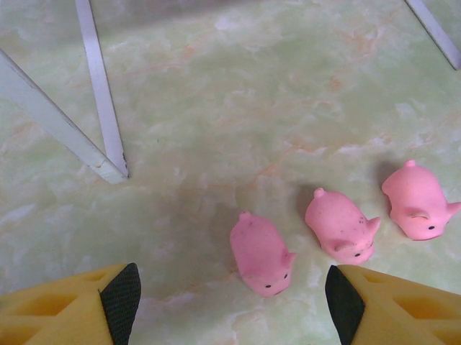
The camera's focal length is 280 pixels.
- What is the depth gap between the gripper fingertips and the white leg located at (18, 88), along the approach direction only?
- 0.031 metres
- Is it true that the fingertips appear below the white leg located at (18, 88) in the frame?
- yes
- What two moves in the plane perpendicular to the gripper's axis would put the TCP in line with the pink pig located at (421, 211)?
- 0.109 metres to the right, 0.028 metres down
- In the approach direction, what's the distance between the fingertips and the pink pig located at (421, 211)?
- 0.065 metres
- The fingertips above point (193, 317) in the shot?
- yes
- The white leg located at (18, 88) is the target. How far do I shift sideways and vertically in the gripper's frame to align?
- 0.077 metres to the left, 0.050 metres up
